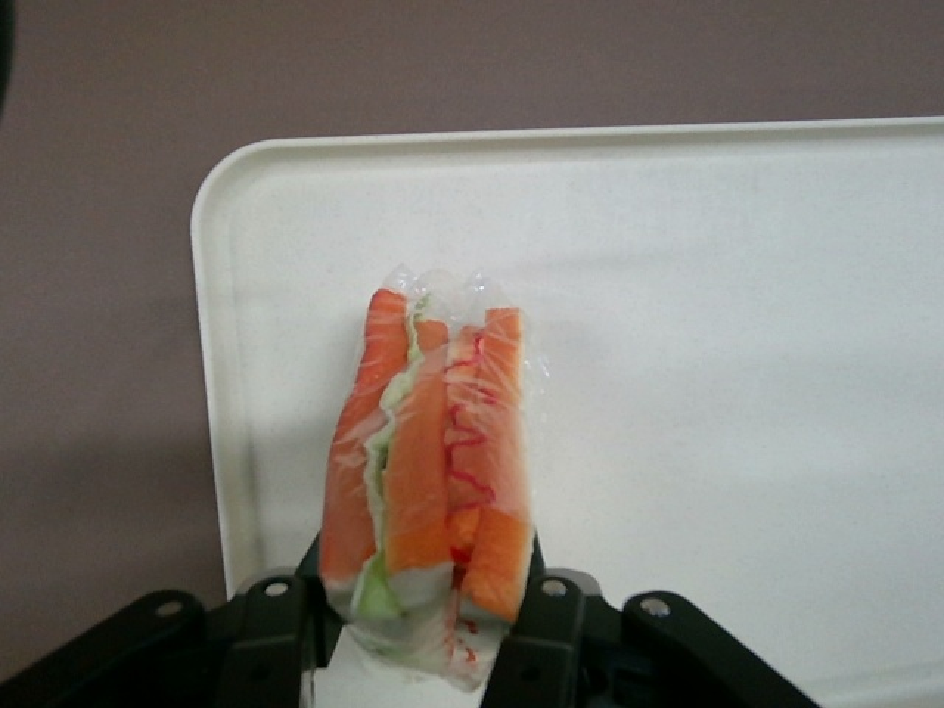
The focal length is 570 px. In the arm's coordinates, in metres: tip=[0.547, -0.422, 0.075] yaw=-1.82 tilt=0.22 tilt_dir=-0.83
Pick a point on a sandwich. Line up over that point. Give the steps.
Sandwich: at (429, 480)
Going straight down, the gripper lands at: (433, 544)
Error right in the image: about -0.003 m
Error up in the image: about 0.029 m
Image right, in the arm's axes = (cos(yaw), sin(yaw)) = (cos(-1.82), sin(-1.82)) = (-0.247, -0.969)
Image up, in the arm's axes = (-sin(yaw), cos(yaw)) = (0.969, -0.247)
Move = error right * image right + error up * image up = -0.003 * (-0.247, -0.969) + 0.029 * (0.969, -0.247) = (0.029, -0.004) m
Goal = tip + move = (0.547, -0.422) + (0.029, -0.004) = (0.576, -0.426) m
Distance to move = sqrt(0.029^2 + (-0.004)^2) = 0.029 m
Lined up to begin with (within 0.02 m)? 0.029 >= 0.02, so no
